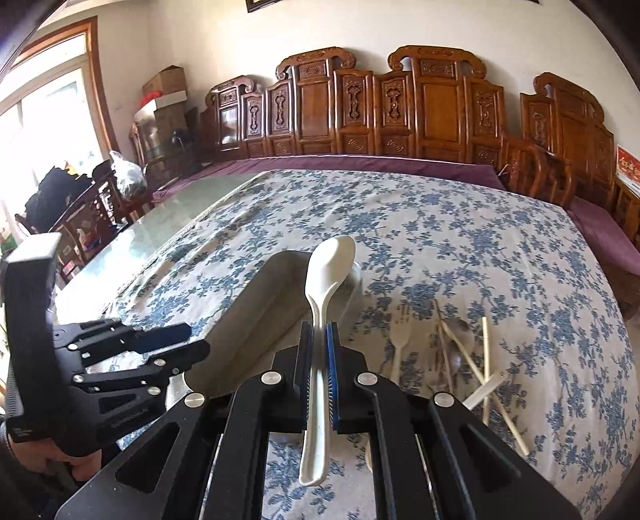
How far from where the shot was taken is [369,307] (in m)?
0.30

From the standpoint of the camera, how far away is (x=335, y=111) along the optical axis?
116.6 centimetres

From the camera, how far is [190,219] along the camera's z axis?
23.55 inches

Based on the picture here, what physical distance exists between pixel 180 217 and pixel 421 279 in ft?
2.12

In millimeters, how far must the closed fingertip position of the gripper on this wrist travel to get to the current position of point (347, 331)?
138

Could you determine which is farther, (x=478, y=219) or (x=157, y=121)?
(x=157, y=121)

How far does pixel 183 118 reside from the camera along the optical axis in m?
1.52

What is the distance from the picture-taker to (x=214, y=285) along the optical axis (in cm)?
36.9

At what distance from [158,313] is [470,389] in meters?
0.44

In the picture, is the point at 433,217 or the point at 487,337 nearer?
the point at 487,337

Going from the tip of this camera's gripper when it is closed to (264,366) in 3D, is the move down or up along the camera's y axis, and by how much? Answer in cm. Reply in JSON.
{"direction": "down", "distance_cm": 6.8}

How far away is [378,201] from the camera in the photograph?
507mm

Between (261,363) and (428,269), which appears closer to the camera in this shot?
(261,363)

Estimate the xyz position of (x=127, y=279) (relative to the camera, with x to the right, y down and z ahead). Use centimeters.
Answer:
(-43.1, 2.0, 43.1)

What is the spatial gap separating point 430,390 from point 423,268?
181mm

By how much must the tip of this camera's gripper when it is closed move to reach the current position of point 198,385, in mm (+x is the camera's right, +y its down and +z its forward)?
(-121, 78, 75)

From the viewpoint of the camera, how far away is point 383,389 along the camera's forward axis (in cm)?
7.3

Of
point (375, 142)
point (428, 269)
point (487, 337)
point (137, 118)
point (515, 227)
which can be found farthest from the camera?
point (137, 118)

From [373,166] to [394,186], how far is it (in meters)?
0.52

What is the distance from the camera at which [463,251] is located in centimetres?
34.5

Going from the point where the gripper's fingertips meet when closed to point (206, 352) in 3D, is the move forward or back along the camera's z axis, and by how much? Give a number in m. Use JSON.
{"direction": "forward", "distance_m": 0.042}

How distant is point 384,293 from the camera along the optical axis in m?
0.31

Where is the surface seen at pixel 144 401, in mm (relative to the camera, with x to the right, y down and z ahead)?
(-94, 71, 94)

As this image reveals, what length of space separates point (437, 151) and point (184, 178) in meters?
1.59

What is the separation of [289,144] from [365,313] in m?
1.39

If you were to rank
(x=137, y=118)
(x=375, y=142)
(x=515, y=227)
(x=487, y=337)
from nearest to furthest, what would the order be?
(x=487, y=337)
(x=515, y=227)
(x=375, y=142)
(x=137, y=118)

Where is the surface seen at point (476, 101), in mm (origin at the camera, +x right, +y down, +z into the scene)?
(771, -823, 804)
